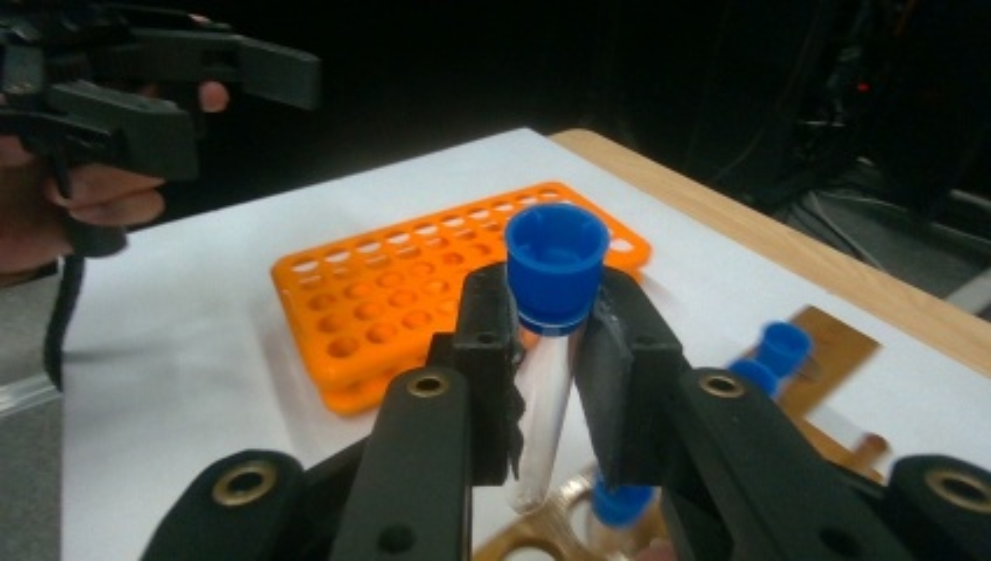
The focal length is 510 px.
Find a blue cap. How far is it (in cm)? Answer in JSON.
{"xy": [555, 232], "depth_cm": 7.2}
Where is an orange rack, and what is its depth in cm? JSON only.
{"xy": [370, 286], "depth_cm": 32.6}
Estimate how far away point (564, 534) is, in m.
0.17
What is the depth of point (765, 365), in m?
0.18
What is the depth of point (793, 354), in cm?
17.7
